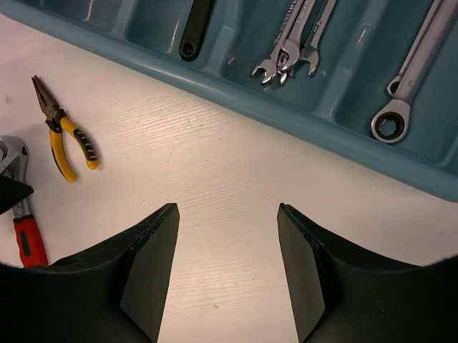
If I poke the tray at (328, 108) on its left side, will it slide toward the centre of the photo?
1: yes
2: no
=> 2
To extend this photo's scene beyond the thin silver wrench at (396, 112), continuing away from the gripper, should I add canvas on the left or right edge?
1: left
2: right
=> 2
Suppose the thin silver wrench at (396, 112) gets flicked horizontally so it leaves the picture as soon as possible. Does it go left or right?
1: right
2: left
=> 1
